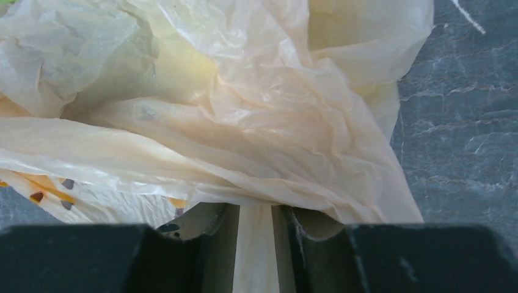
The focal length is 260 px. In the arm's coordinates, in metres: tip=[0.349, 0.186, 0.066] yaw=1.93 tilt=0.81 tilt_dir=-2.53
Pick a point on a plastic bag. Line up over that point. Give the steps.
Plastic bag: at (211, 74)
Going straight down, the gripper lands at: (275, 162)
Offset right in the picture ≈ -0.024 m
Offset up in the picture ≈ 0.057 m
Picture right, in the arm's axes = (cos(yaw), sin(yaw)) = (cos(1.93), sin(1.93)) = (-0.352, 0.936)
Picture up, in the arm's axes = (-sin(yaw), cos(yaw)) = (-0.936, -0.352)
Move = offset right × picture right + offset up × picture up = -0.024 × (-0.352, 0.936) + 0.057 × (-0.936, -0.352) = (-0.045, -0.043) m
New position = tip + move = (0.349, 0.186) + (-0.045, -0.043) = (0.304, 0.143) m
Distance to move = √((-0.045)² + (-0.043)²) = 0.062 m
Lined up before moving (within 0.02 m)? 0.062 ≥ 0.02, so no
